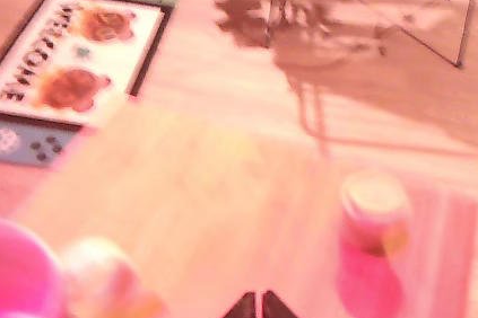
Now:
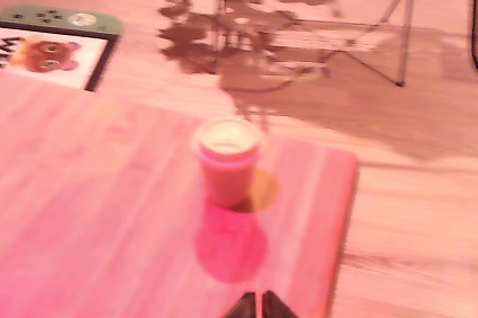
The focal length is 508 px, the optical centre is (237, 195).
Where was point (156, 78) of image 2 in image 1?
[211, 51]
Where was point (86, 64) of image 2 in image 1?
[144, 36]
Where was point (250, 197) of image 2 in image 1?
[381, 242]
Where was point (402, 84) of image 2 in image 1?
[460, 65]
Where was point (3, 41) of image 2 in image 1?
[62, 9]
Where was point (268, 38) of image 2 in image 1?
[323, 12]
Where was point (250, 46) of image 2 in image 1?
[305, 21]
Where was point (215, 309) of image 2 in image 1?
out of view
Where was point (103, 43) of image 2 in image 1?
[159, 13]
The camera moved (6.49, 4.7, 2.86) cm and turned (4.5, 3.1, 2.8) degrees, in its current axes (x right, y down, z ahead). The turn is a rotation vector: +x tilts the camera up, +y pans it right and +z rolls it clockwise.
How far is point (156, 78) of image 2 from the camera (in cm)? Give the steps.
In image 1: (211, 51)
Lens distortion: small
Corrected for the turn = (211, 51) rotated by (-4.5, -3.1, -2.8) degrees = (178, 95)
Parallax in x = 178 - 156 = 22 px
Pixels from centre = 178 - 237 = -59 px
Depth = (focal length * move right - pixels from centre * move ahead) / parallax = (508 * 6.49 - (-59) * 2.86) / 22 = (3296.92 - (-168.74)) / 22 = 3465.66 / 22 = 157.5 cm
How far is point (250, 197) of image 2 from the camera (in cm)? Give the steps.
In image 1: (381, 242)
Lens distortion: small
Corrected for the turn = (381, 242) rotated by (-4.5, -3.1, -2.8) degrees = (356, 275)
Parallax in x = 356 - 250 = 106 px
Pixels from centre = 356 - 237 = 119 px
Depth = (focal length * move right - pixels from centre * move ahead) / parallax = (508 * 6.49 - 119 * 2.86) / 106 = (3296.92 - 340.34) / 106 = 2956.58 / 106 = 27.9 cm
